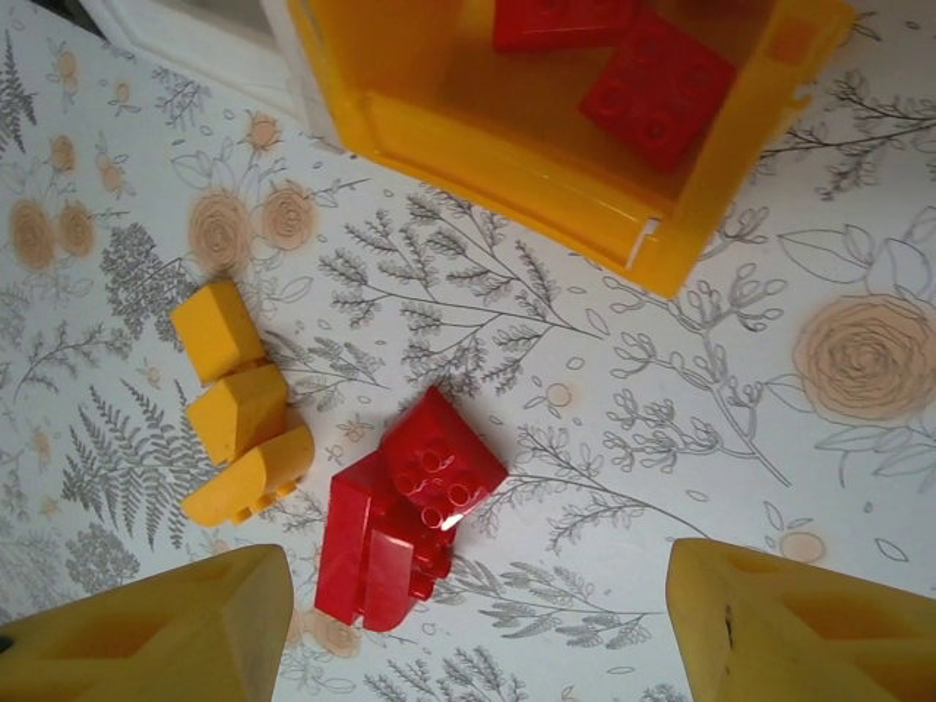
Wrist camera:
Tap the orange-yellow brick at (239,416) on its side farthest from the red lego at (664,84). Does it scoot right or left as the camera sees it?
right
Would the orange-yellow brick at (239,416) need a longer hook than the red lego at (664,84) to pull it in to the camera?
yes
Suppose one were moved onto the camera's line of sight to the other, both keeping their distances. Which of the yellow lego at (212,322) or the red lego at (664,84) would be blocked?
the yellow lego
To approach the red lego at (664,84) from the side facing the orange-yellow brick at (239,416), do I come in from the left or right, in the camera view?
left
If a waterline drawn on the image rose steadily from its bottom edge, which of the orange-yellow brick at (239,416) or the red lego at (664,84) would it reach last?
the red lego
Would rotating the camera to the left push the yellow lego at (212,322) further from the centre of view?
no
